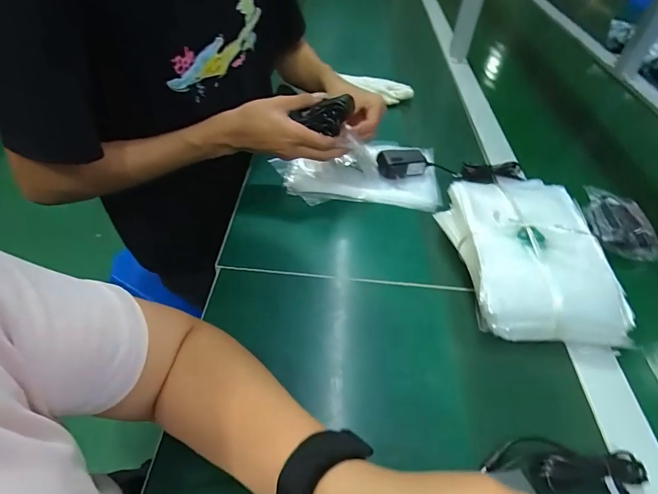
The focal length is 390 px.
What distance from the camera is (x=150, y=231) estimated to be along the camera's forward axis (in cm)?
66.8

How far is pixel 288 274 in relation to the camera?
1.571ft

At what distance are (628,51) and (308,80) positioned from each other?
905 millimetres

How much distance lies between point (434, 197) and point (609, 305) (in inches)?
10.41

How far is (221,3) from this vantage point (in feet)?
1.81

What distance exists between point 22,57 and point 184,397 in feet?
1.21

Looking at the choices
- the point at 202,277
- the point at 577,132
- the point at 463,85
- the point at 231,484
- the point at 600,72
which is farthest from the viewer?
the point at 577,132

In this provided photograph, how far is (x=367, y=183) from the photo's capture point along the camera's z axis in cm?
60.3

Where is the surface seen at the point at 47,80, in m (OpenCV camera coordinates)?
(-0.287, -0.169, 0.400)

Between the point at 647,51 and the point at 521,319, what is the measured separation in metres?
1.04

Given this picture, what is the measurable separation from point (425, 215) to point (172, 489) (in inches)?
17.16

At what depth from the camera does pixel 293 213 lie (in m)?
0.56

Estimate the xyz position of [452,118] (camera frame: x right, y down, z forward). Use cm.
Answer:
(39.8, -41.4, 127.0)

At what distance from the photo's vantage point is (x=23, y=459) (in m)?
0.18

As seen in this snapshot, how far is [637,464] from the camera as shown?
0.34 metres

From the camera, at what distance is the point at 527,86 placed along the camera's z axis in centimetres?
141.3

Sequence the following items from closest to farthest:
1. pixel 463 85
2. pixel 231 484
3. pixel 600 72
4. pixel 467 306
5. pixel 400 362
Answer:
pixel 231 484, pixel 400 362, pixel 467 306, pixel 463 85, pixel 600 72

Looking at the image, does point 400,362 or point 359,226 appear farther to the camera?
point 359,226

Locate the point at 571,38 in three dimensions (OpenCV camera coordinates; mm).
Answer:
(747, -640, 1208)

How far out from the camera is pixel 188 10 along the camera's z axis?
0.60 meters

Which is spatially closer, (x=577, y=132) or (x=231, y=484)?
(x=231, y=484)

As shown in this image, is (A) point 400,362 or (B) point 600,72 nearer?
(A) point 400,362

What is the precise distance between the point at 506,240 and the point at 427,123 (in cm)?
96.0
